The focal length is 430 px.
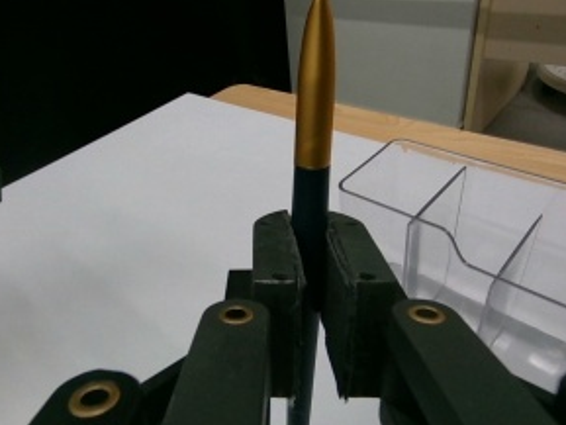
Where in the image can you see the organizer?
[518,241]

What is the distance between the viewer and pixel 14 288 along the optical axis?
0.34 meters

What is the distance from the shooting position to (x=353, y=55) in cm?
155.1

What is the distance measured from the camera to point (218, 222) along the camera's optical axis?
0.38 metres

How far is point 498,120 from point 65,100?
1480mm

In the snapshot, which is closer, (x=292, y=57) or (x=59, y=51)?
(x=59, y=51)

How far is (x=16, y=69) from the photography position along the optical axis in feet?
3.15

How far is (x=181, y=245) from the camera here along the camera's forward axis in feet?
1.18

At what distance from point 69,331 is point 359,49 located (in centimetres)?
145.8

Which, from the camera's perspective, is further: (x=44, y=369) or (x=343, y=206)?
(x=44, y=369)

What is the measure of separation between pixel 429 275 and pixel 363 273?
0.14m

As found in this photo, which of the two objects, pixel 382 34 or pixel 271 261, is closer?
pixel 271 261

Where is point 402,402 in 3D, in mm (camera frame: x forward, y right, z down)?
(72, 20, 32)

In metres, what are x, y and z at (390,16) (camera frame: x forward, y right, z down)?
(1.399, 0.347, -0.634)

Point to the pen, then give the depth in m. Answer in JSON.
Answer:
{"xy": [316, 83], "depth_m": 0.087}

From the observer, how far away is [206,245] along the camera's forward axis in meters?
0.35

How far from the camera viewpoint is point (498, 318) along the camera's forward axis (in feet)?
0.63

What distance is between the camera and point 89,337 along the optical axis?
290 millimetres

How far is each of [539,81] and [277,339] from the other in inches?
84.53
